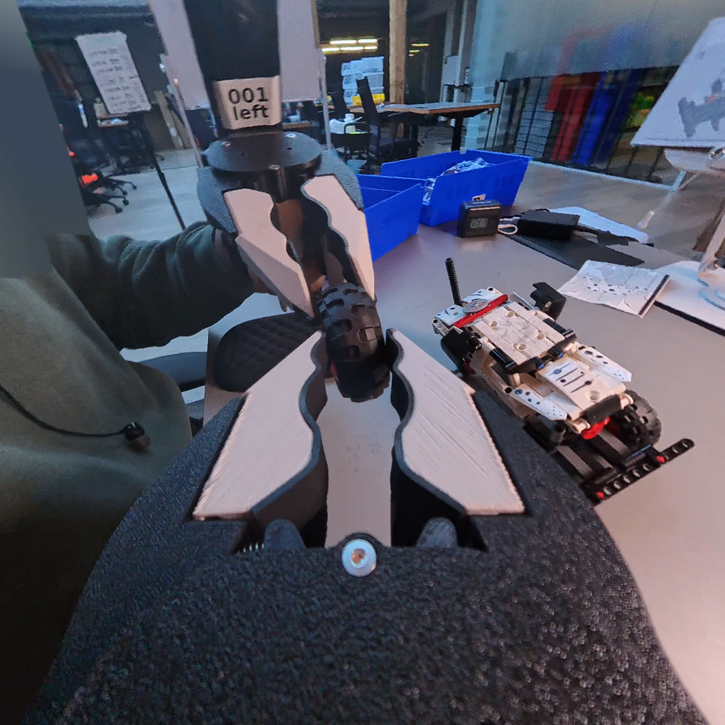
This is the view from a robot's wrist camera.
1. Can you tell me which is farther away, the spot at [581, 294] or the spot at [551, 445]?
The spot at [581, 294].
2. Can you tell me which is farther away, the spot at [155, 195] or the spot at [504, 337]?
The spot at [155, 195].
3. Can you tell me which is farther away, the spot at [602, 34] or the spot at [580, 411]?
The spot at [602, 34].
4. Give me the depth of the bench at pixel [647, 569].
Around 19 cm.
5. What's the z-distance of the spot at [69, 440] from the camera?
Around 19 cm.
